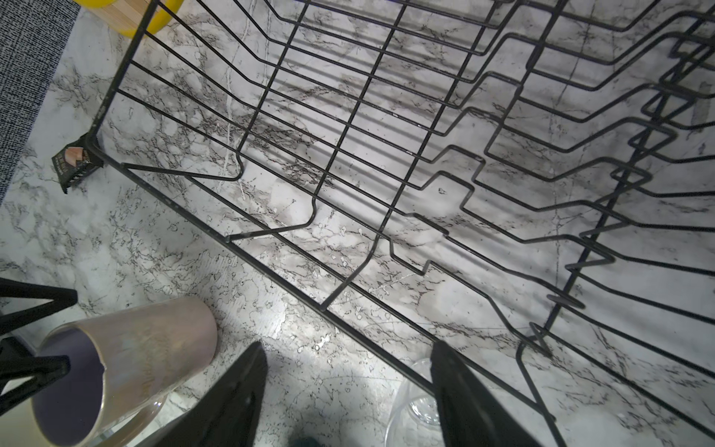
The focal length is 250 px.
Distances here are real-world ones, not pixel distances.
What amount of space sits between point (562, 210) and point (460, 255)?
9.2cm

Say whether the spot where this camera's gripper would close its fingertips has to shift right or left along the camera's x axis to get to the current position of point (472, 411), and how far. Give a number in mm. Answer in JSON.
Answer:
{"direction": "right", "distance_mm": 32}

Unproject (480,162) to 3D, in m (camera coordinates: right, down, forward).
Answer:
(0.127, -0.048, 0.240)

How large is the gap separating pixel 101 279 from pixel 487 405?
19.25 inches

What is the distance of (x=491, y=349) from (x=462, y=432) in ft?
0.61

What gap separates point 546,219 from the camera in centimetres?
22.2

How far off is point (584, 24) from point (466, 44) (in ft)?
0.33

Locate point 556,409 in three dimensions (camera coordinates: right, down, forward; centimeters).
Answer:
(17.4, 15.0, 20.9)

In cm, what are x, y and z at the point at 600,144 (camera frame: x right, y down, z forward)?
(21.8, -5.8, 21.5)

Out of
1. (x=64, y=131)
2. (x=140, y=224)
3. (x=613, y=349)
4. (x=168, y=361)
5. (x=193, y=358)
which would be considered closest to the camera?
(x=613, y=349)

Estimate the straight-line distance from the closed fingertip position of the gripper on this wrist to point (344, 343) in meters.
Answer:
0.18

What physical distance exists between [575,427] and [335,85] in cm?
37.3

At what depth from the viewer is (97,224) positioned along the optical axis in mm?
370

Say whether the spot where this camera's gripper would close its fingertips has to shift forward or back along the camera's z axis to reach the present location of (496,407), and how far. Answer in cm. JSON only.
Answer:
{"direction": "back", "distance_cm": 3.1}

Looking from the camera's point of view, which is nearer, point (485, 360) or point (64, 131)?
point (485, 360)

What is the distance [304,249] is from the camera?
0.28m

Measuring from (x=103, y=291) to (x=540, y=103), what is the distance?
575mm

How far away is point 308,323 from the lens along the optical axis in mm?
273

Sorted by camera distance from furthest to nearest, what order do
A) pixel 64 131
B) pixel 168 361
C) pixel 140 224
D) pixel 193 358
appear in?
pixel 64 131 → pixel 140 224 → pixel 193 358 → pixel 168 361

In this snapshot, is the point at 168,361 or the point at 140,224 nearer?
the point at 168,361

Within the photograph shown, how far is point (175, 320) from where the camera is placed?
0.26 metres

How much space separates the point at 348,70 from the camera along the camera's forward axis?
0.938 ft

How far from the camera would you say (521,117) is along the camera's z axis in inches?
9.18

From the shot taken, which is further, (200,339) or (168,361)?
(200,339)

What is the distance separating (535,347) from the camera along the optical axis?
21.6 centimetres

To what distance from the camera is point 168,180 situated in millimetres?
344

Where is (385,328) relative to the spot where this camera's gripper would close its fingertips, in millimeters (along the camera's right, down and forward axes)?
(37, 54, 156)
